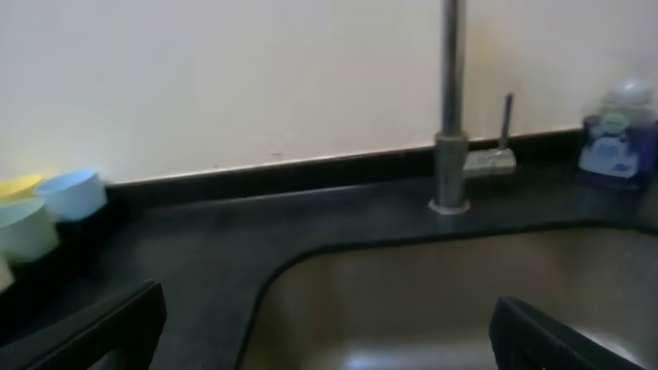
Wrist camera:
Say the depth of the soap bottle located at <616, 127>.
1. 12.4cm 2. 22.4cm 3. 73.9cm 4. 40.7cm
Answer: 4. 40.7cm
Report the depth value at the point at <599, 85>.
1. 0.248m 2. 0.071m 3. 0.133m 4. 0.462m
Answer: 4. 0.462m
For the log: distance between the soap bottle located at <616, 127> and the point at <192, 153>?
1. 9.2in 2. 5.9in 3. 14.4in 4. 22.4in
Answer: 4. 22.4in
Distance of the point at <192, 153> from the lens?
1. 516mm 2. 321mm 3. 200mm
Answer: 1. 516mm
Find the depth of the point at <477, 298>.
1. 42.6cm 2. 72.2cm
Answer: 1. 42.6cm
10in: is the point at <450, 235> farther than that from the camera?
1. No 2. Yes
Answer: 2. Yes
